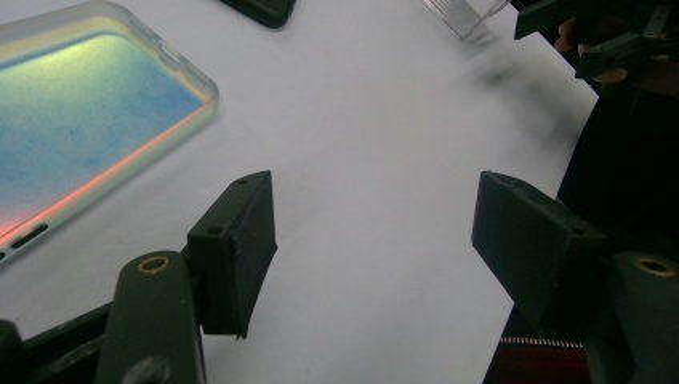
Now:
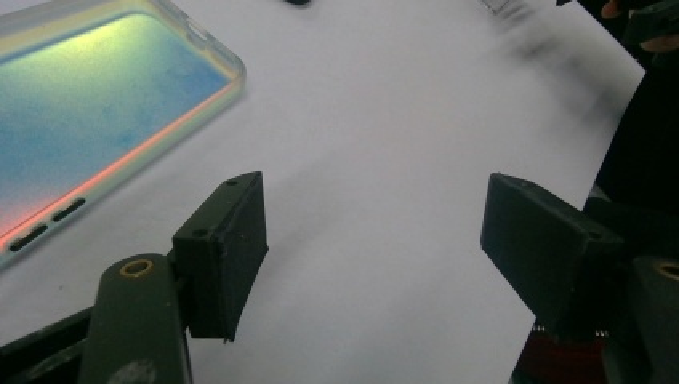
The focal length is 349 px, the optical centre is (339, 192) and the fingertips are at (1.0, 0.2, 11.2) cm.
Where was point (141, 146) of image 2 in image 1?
[110, 169]
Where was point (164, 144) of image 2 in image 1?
[134, 167]
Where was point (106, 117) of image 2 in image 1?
[72, 139]
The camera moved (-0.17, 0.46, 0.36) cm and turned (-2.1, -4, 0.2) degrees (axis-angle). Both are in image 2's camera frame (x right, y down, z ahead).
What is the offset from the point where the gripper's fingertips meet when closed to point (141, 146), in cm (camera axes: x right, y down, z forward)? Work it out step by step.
In image 1: (110, 169)
Lens distortion: small
With the camera's turn undone = (110, 169) rotated by (2.1, 4, -0.2) degrees = (143, 158)
Parallax in y = 158 - 146 = 12 px
Pixels from centre = 158 - 192 = -34 px
Depth = (focal length × move down - pixels from centre × move ahead) / parallax = (349 × 0.46 - (-34) × 0.36) / 12 = (160.54 - (-12.24)) / 12 = 172.78 / 12 = 14.4 cm
Right of the camera = (x - centre x) × depth / focal length = (141 - 339) × 14.4 / 349 = -8.2 cm
Down from the camera = (y - centre y) × depth / focal length = (146 - 192) × 14.4 / 349 = -1.9 cm
From the fingertips = (right, down, depth) - fingertips = (-8.2, -1.9, 14.4) - (1.0, 0.2, 11.2) = (-9.2, -2.1, 3.2) cm
Between the fingers? no
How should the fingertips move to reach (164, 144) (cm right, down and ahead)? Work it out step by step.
In image 1: (134, 167)
Lens distortion: small
With the camera's turn undone = (134, 167) rotated by (2.1, 4, -0.2) degrees = (165, 156)
Parallax in y = 156 - 144 = 12 px
Pixels from centre = 156 - 192 = -36 px
Depth = (focal length × move down - pixels from centre × move ahead) / parallax = (349 × 0.46 - (-36) × 0.36) / 12 = (160.54 - (-12.96)) / 12 = 173.5 / 12 = 14.5 cm
Right of the camera = (x - centre x) × depth / focal length = (164 - 339) × 14.5 / 349 = -7.3 cm
Down from the camera = (y - centre y) × depth / focal length = (144 - 192) × 14.5 / 349 = -2.0 cm
From the fingertips = (right, down, depth) - fingertips = (-7.3, -2.0, 14.5) - (1.0, 0.2, 11.2) = (-8.3, -2.2, 3.3) cm
Between the fingers? no
